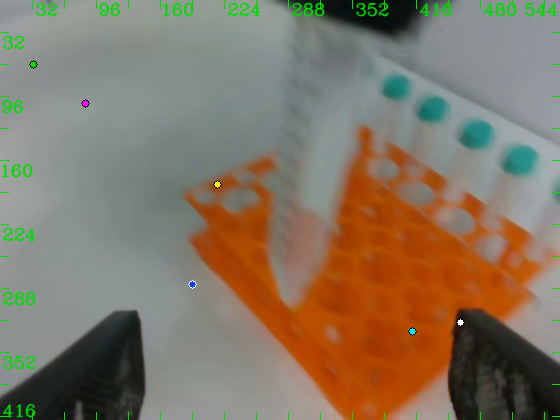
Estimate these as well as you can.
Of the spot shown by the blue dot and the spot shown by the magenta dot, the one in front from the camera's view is the spot shown by the blue dot.
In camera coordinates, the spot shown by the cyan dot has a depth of 12.3 in.
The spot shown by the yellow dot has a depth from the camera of 16.1 in.
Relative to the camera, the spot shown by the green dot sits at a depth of 23.9 in.
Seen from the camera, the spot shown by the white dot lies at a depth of 4.3 in.
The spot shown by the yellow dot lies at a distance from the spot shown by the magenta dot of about 9.2 in.
